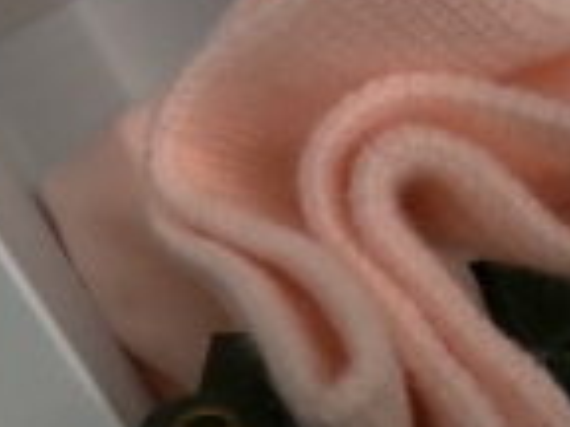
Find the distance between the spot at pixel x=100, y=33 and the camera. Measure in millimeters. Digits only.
119
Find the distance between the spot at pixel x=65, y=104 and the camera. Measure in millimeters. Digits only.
119
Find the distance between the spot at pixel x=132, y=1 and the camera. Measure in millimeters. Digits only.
120
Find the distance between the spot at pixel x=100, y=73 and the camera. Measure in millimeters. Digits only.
119
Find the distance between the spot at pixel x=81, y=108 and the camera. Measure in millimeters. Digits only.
119
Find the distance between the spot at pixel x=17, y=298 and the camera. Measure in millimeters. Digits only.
118
